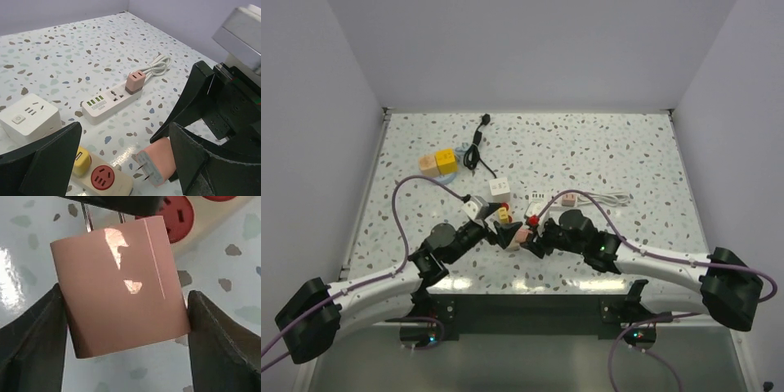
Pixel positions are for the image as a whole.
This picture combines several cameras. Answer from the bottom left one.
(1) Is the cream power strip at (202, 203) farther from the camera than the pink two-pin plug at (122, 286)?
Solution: yes
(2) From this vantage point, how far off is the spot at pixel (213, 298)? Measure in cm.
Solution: 25.8cm
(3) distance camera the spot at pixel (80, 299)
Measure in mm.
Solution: 129mm
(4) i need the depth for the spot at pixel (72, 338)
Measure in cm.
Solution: 13.3cm
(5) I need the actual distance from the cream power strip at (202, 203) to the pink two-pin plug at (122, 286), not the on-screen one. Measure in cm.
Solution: 13.2cm
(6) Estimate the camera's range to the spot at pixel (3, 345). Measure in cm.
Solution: 9.3cm
